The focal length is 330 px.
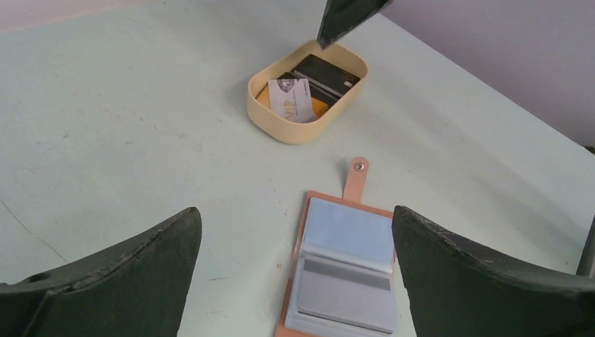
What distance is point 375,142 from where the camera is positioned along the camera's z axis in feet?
1.446

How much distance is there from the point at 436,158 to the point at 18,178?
1.565 ft

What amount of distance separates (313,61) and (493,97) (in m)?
0.334

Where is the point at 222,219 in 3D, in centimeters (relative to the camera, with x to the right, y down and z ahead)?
(-7.6, 5.1, 32.9)

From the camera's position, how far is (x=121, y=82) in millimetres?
410

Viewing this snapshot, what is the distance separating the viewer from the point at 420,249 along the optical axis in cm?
11.5

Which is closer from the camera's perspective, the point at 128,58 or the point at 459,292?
the point at 459,292

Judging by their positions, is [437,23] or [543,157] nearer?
[543,157]

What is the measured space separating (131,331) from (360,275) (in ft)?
0.835

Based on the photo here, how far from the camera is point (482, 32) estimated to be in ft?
2.026

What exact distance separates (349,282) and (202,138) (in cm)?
22.8

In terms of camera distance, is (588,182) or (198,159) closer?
(198,159)

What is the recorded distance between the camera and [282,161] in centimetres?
38.9

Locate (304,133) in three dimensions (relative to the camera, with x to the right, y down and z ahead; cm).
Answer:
(0.8, -4.1, 38.4)

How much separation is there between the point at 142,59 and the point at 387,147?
1.152ft

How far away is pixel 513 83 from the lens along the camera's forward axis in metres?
0.626

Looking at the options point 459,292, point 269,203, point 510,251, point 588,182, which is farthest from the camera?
point 588,182

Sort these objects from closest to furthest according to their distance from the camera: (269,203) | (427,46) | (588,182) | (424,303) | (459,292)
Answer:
(459,292), (424,303), (269,203), (588,182), (427,46)

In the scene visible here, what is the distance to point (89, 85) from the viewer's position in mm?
396

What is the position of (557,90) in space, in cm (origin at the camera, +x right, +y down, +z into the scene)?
(47.0, -14.2, 58.5)

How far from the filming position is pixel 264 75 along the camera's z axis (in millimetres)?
420

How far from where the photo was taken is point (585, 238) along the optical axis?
419mm

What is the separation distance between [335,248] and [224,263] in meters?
0.108
